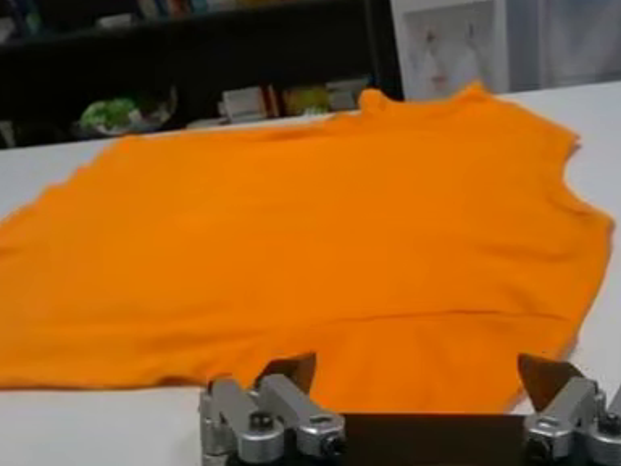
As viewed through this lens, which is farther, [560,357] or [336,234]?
[336,234]

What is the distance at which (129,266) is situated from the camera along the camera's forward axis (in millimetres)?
425

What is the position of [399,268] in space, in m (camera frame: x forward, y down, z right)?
(0.335, 0.023, 0.058)

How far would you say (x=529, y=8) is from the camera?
63.34 inches

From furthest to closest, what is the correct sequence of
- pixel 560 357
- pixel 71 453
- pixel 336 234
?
pixel 336 234
pixel 71 453
pixel 560 357

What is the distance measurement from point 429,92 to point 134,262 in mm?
1234

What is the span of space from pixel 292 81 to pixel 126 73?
63.6 centimetres

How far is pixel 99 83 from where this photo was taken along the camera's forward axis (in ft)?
7.050

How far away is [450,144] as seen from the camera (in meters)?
0.492

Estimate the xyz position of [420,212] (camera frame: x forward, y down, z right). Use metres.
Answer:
(0.394, -0.016, 0.084)

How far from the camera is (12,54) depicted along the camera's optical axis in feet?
7.151

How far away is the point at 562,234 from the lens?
0.324m

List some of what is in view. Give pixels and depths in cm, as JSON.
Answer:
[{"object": "T-shirt", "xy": [308, 231], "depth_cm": 40.9}]

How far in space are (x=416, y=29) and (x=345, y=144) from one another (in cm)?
99.1

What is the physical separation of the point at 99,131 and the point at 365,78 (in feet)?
3.061

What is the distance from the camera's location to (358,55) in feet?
5.971

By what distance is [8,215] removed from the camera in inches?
22.79

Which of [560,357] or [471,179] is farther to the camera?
[471,179]
